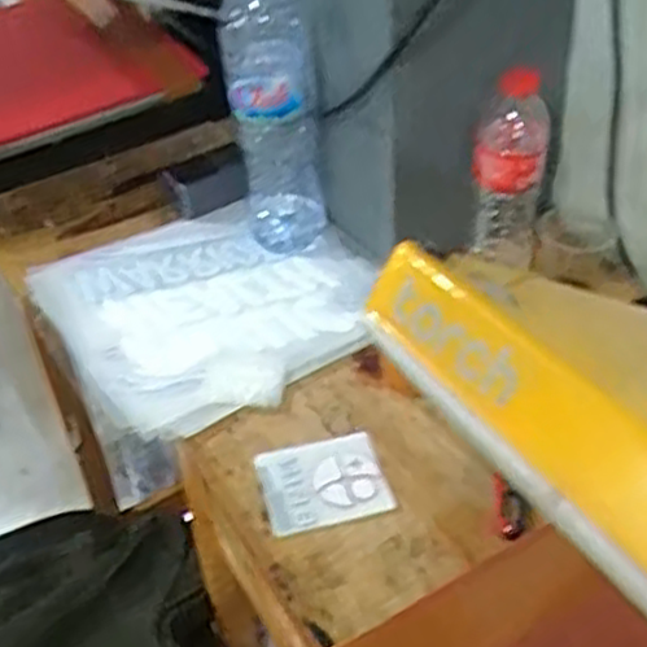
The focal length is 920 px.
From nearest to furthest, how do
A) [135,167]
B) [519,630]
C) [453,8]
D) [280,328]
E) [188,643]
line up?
[519,630], [453,8], [280,328], [188,643], [135,167]

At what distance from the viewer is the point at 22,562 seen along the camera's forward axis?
1094 mm

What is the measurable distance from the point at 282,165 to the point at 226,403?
276mm

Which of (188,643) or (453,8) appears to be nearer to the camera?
(453,8)

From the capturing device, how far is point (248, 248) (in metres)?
1.019

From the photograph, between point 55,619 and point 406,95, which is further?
point 55,619

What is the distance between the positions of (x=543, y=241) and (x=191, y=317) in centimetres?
36.3

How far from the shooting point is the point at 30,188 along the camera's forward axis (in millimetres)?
1136

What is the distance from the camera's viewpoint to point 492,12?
2.806ft

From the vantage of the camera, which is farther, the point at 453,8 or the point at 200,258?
the point at 200,258

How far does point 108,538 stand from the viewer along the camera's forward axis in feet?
3.605

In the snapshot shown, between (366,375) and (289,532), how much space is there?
0.606 feet

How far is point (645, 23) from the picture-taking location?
0.812 metres

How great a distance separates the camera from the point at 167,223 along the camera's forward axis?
106.3 cm

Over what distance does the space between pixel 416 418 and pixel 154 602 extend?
1.356 ft

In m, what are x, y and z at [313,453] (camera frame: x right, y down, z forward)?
(-0.009, 0.113, 0.811)

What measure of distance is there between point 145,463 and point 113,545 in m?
0.469

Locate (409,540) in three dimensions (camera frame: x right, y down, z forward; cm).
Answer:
(6.8, 17.3, 74.4)

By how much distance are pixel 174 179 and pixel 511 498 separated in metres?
0.587

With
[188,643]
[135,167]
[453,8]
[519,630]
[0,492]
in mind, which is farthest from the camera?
[0,492]

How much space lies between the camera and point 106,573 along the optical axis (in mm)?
1071

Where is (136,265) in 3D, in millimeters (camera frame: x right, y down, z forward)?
(-210, -66, 1031)

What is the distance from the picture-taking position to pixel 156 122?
1.143m
